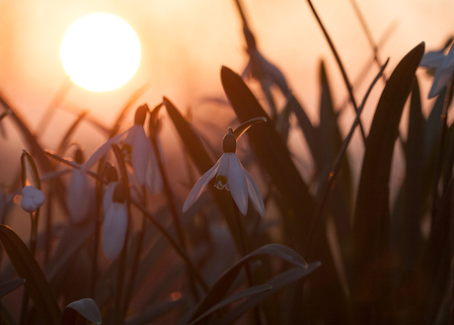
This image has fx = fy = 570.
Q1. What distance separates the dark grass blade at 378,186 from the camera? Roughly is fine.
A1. Roughly 20cm.

